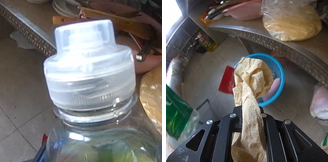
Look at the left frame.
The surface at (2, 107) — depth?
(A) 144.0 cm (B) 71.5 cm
(B)
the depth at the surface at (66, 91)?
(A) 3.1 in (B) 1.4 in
(A)
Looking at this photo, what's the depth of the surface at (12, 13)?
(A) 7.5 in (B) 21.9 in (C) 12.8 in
(B)
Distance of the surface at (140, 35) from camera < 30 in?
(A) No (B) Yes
(B)
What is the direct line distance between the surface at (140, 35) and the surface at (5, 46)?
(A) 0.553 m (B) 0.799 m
(B)
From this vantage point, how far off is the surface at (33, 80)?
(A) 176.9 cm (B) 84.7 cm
(B)
